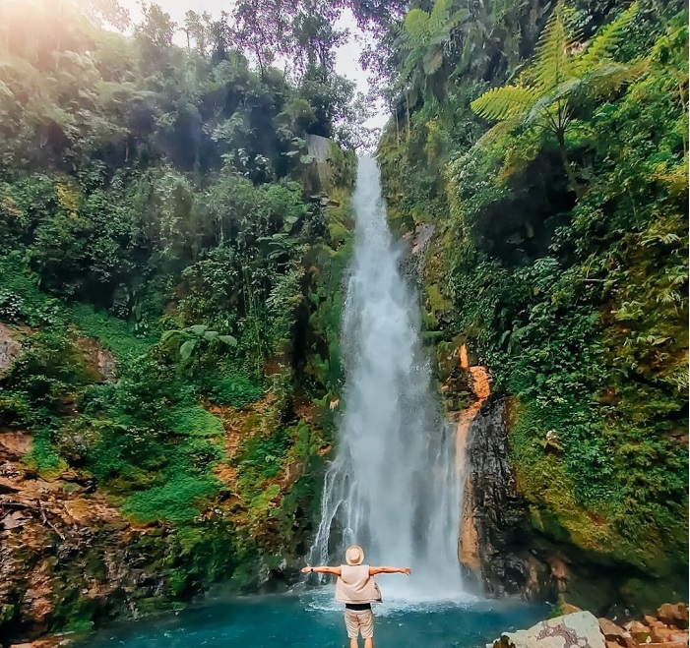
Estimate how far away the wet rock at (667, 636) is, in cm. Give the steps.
Edges: (648, 644), (688, 644)
Actual span ≈ 35.2 cm
Span in the image = 688 - 648 = 40 px
Focal length ≈ 470 px
Depth = focal length * actual span / span in the image = 470 * 35.2 / 40 = 413.6 cm
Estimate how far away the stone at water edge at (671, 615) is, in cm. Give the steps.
Edges: (655, 615), (688, 615)
Actual span ≈ 30.2 cm
Span in the image = 688 - 655 = 33 px
Depth = focal length * actual span / span in the image = 470 * 30.2 / 33 = 430.1 cm
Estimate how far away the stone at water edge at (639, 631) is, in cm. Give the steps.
Edges: (624, 629), (650, 629)
Actual span ≈ 23.6 cm
Span in the image = 650 - 624 = 26 px
Depth = focal length * actual span / span in the image = 470 * 23.6 / 26 = 426.6 cm
